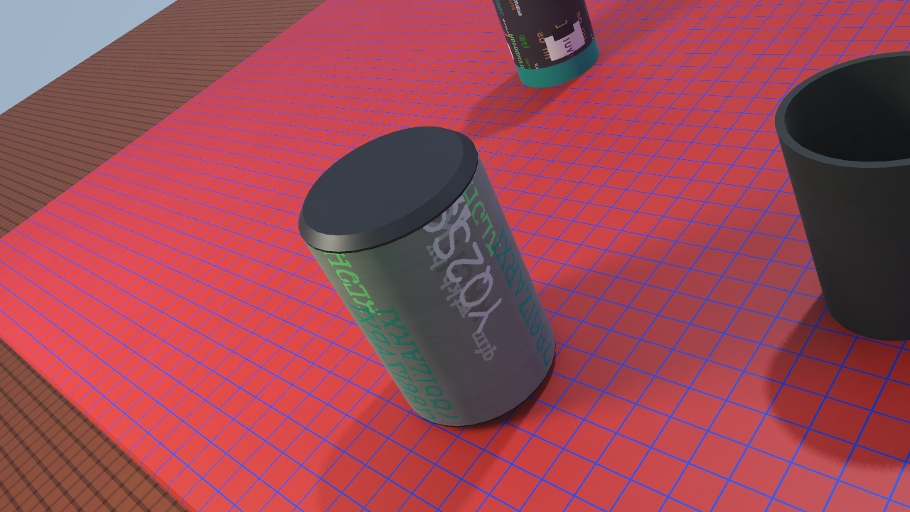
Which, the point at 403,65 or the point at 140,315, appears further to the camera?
the point at 403,65

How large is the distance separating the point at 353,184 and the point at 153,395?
218mm

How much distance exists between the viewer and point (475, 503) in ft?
0.952

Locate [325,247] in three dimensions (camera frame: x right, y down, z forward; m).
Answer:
(-0.046, -0.003, 0.264)

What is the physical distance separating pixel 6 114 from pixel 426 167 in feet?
14.530

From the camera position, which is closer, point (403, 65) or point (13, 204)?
point (403, 65)

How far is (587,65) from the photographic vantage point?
1.705 feet

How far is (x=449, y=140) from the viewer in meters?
0.283

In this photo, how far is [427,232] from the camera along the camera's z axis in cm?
25.6

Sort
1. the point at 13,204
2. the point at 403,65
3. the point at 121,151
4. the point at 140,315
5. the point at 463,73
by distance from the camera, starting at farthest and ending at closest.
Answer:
the point at 13,204
the point at 121,151
the point at 403,65
the point at 463,73
the point at 140,315

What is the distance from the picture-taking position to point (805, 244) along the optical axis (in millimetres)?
327

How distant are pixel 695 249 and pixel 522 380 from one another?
10.9 centimetres

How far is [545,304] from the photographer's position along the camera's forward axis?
1.180 feet

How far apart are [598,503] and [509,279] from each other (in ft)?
0.290

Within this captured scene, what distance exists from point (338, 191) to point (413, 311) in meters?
0.055

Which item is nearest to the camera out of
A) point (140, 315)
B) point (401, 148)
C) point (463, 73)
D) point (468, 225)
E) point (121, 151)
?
point (468, 225)

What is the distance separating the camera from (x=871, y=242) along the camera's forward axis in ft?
0.798

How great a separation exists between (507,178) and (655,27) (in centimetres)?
17.8

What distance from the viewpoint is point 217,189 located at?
601 millimetres

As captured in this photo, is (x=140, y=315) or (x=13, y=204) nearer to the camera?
(x=140, y=315)

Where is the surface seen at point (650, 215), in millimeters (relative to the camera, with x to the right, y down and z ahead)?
(100, -21, 380)

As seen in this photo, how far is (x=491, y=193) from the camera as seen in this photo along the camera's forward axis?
281 millimetres

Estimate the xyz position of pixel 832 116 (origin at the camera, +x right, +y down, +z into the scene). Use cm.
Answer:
(13.8, -5.1, 27.2)
